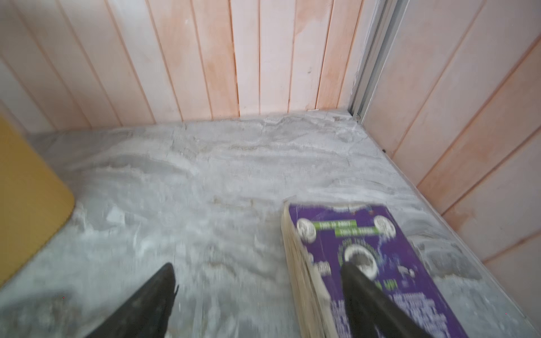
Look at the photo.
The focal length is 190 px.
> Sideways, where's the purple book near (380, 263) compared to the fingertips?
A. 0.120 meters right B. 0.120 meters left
A.
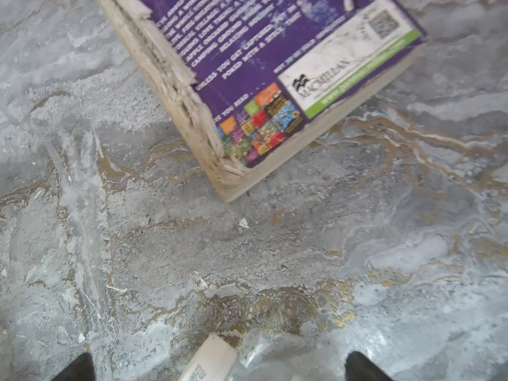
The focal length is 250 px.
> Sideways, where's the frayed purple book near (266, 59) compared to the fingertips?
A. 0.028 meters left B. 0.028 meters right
B.
